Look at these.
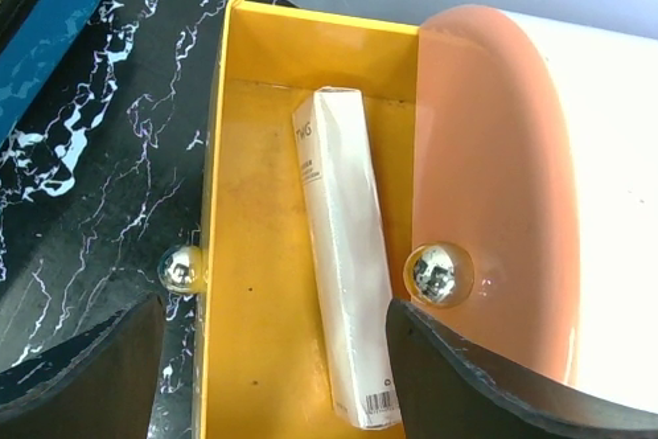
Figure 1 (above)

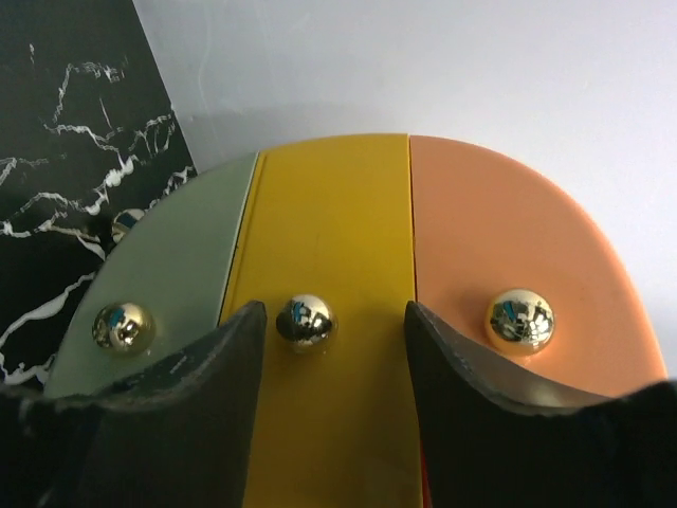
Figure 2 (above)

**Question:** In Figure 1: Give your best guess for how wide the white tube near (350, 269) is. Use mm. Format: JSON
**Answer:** {"result_mm": 35}

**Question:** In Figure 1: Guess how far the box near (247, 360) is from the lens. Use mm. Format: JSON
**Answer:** {"result_mm": 266}

